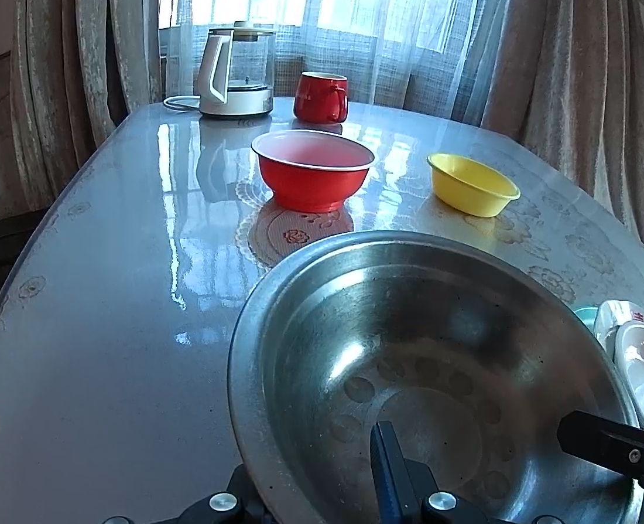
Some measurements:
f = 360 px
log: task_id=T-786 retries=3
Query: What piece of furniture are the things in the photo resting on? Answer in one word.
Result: Table
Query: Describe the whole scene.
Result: A shiny, pale table stands in front of a window with sheer and heavier curtains. On it are a large metal bowl in the foreground, a red bowl, a yellow bowl, a red mug and a kettle with a clear body, with some white items at the right edge. Black gripper parts show at the bottom and right of the view.
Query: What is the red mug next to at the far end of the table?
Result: The red mug is next to the kettle.
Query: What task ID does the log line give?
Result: The task ID is T-786.
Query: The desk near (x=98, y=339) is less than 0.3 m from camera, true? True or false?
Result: true
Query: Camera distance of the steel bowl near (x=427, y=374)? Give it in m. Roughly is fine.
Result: about 0.17 m
